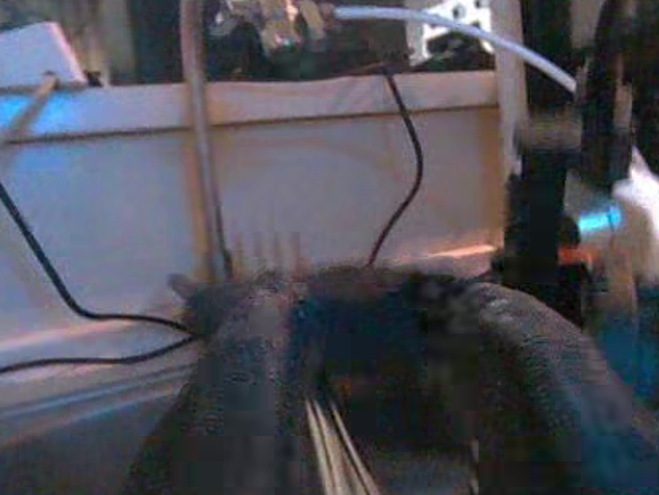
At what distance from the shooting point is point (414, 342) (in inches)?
4.02

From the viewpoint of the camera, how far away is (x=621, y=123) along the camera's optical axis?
0.146 meters

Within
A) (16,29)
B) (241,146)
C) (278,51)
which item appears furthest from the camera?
(241,146)

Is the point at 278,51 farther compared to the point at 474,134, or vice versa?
the point at 474,134

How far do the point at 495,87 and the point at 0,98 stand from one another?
49.3 centimetres

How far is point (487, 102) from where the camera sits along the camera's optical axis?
0.716 meters

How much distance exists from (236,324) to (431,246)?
0.650m

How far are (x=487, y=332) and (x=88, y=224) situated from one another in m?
0.514

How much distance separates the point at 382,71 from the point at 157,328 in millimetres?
324

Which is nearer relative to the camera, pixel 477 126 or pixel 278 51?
pixel 278 51

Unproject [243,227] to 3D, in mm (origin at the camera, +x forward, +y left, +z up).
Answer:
(619, 83, 18)

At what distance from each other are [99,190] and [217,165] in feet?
0.356

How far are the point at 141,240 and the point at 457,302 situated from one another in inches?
19.78

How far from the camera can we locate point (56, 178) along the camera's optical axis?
526 millimetres

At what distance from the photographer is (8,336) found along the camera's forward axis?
20.86 inches

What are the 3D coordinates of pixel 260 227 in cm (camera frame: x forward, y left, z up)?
(62.7, 6.7, 1.8)

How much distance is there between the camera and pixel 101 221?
548mm

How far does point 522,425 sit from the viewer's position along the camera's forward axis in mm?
66

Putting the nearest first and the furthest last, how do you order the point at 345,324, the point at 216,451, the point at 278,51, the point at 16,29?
the point at 216,451 < the point at 345,324 < the point at 278,51 < the point at 16,29

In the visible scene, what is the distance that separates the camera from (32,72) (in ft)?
1.605

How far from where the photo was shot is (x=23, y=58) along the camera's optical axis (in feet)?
1.597

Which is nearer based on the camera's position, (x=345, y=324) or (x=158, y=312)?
(x=345, y=324)

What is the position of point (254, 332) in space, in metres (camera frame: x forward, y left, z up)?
(0.077, 0.009, -0.010)
